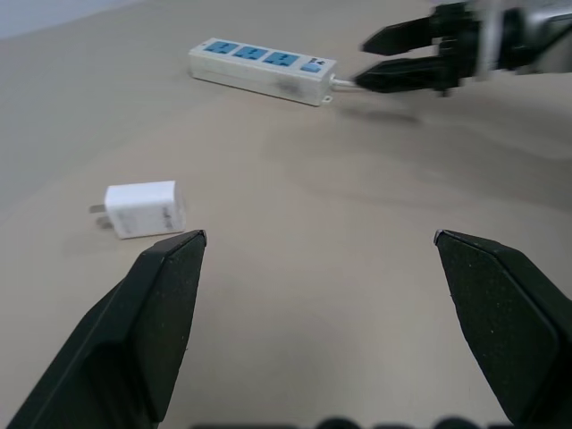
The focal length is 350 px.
[request] The power strip — how long is it? [centimeters] Round it. Answer in a sentence.
[reply] I make the power strip about 17 centimeters.
[request] what is distance between the white charger seen at 139,209 and the small blue switch seen at 313,67
[centimeters] Round it. Answer in a sentence.
[reply] The distance is about 25 centimeters.
